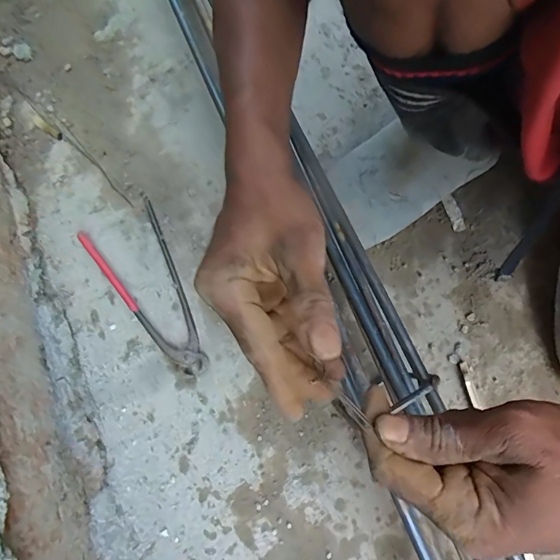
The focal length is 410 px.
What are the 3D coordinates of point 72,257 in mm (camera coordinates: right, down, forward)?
(-243, -27, 483)

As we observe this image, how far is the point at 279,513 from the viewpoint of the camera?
15.99 inches

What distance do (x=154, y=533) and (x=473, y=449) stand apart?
0.346 metres

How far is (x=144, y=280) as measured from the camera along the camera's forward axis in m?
0.473

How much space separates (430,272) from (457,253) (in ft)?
0.118

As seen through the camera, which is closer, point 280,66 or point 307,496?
point 280,66

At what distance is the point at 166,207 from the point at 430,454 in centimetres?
40.6

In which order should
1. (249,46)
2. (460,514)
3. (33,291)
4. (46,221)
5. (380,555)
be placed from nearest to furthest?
(460,514)
(249,46)
(380,555)
(33,291)
(46,221)

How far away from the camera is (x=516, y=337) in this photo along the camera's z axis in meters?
0.435

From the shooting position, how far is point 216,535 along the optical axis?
1.311 ft

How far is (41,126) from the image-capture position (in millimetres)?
521

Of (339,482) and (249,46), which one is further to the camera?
(339,482)

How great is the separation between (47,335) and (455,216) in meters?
0.463

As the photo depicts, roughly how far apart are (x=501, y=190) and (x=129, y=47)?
1.671ft

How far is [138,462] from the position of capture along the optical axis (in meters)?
0.417

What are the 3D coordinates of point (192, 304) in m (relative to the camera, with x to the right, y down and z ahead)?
(-0.100, 0.028, 0.470)

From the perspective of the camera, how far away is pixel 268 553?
39.6 cm

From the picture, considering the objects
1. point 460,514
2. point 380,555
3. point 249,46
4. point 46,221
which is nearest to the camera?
point 460,514

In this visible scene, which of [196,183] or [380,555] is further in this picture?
[196,183]

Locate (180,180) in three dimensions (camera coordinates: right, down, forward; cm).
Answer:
(-12.1, -12.1, 50.2)

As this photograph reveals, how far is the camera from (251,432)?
428 mm

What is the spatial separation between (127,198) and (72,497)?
32.1cm

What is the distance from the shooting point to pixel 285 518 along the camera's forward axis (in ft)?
1.329
